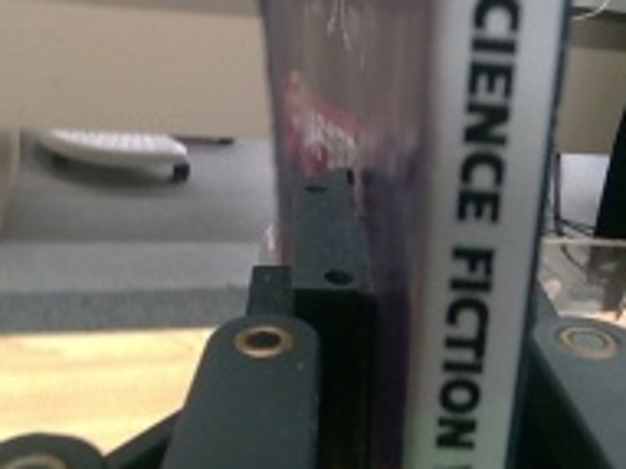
Find out if pixel <109, 309> is farther than 2 metres from the camera
True or false? False.
How far is pixel <11, 165> from where the picture was taken? 1.73 metres.
In this picture, how far from the camera is pixel <165, 60>? 1.37 metres.
Quick one: how much further out is pixel <90, 204> than pixel <188, 27>? 0.45 metres.
how far away is pixel <185, 178> from the camera in this shot 2.00 metres.
the depth at pixel <578, 208>? 1.93 metres.
